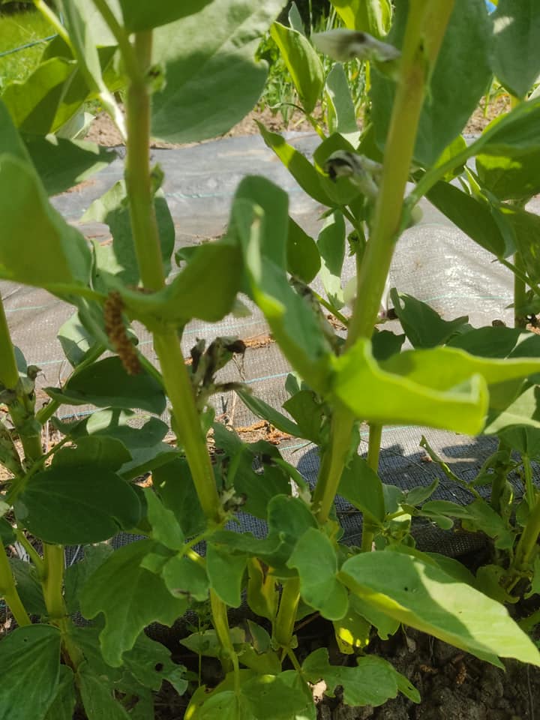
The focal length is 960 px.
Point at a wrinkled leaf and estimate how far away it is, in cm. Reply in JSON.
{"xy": [77, 505], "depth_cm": 63.6}
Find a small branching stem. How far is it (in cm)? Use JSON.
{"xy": [287, 613], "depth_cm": 70.0}
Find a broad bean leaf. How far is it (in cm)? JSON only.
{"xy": [273, 279], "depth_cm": 39.6}
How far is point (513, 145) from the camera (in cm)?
48.5
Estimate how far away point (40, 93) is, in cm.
52.0
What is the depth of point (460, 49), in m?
0.520
